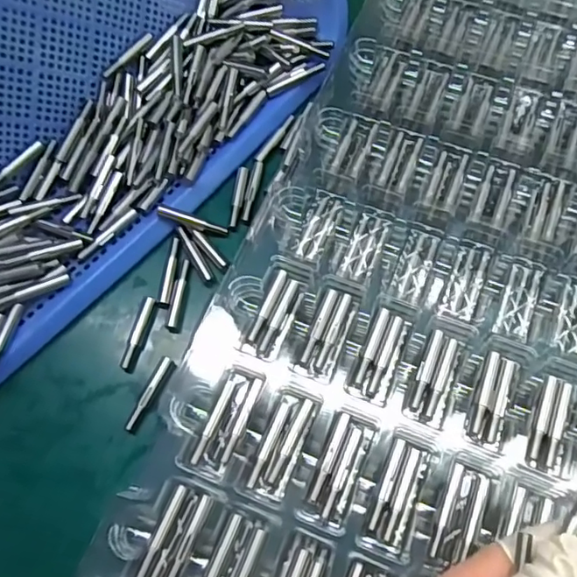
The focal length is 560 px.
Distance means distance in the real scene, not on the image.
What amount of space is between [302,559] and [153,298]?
0.166 meters

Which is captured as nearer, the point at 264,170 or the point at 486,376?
the point at 486,376

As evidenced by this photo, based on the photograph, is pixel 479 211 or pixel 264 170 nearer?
pixel 479 211

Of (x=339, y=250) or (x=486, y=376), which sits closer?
(x=486, y=376)

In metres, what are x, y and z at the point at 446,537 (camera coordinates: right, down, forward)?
(0.074, 0.115, 0.257)

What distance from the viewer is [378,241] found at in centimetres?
32.1

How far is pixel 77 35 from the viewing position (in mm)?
352

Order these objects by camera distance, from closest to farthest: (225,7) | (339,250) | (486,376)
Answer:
(486,376) < (339,250) < (225,7)

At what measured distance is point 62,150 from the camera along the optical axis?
14.30 inches

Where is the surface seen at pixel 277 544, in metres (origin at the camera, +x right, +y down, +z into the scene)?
(-0.005, 0.120, 0.264)

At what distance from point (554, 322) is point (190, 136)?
24.1 cm

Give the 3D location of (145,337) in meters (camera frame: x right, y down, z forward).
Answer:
(-0.083, 0.028, 0.331)

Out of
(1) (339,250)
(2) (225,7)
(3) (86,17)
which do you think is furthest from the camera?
(2) (225,7)

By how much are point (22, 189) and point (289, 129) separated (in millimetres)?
174

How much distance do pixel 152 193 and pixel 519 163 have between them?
22.7 centimetres

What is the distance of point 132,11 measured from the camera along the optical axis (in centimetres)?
36.9

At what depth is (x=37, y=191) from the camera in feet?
1.199

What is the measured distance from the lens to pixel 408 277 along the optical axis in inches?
12.21

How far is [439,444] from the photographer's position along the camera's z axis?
0.270 meters

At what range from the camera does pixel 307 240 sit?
1.058 ft

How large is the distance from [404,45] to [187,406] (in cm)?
27.4

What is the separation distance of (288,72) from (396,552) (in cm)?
29.5

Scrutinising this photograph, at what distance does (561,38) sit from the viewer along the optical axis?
1.208ft
